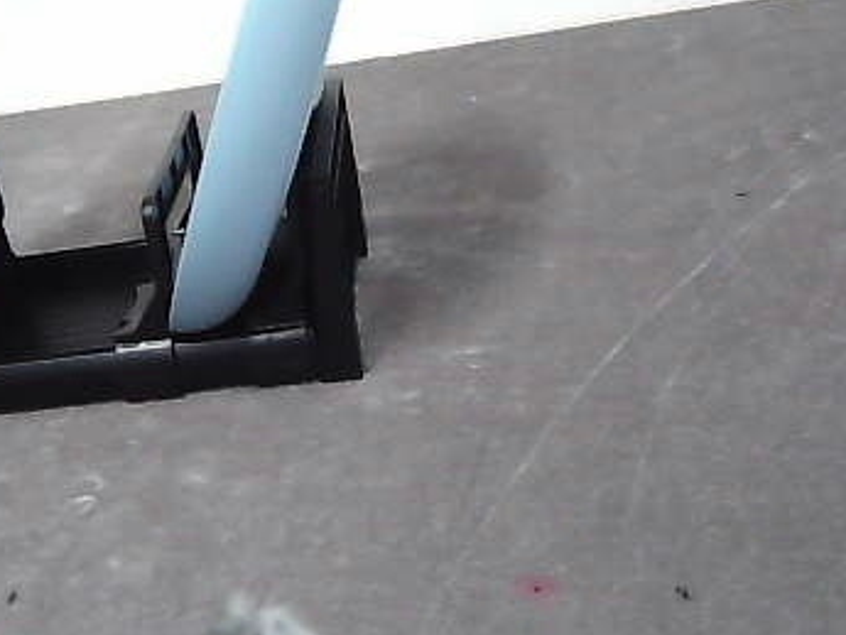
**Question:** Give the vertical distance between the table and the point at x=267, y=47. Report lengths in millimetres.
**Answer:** 130

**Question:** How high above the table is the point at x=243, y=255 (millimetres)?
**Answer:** 61

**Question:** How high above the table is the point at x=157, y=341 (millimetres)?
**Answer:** 21

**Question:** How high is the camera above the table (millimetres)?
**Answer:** 217

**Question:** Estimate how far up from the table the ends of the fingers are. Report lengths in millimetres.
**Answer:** 123

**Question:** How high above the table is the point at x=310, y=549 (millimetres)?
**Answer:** 0

